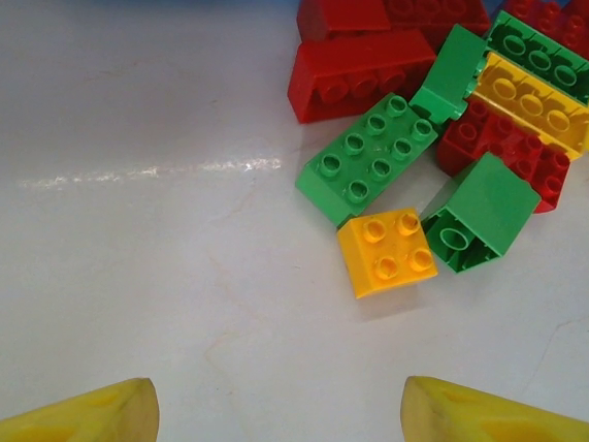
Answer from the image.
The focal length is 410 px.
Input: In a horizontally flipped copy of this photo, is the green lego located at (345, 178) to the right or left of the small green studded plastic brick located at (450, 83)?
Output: right
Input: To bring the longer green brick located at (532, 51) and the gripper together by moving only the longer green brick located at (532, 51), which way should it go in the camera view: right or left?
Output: left
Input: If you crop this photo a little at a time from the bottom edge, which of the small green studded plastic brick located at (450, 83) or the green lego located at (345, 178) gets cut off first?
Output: the green lego
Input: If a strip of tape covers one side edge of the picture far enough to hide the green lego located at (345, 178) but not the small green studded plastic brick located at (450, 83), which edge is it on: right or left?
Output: left
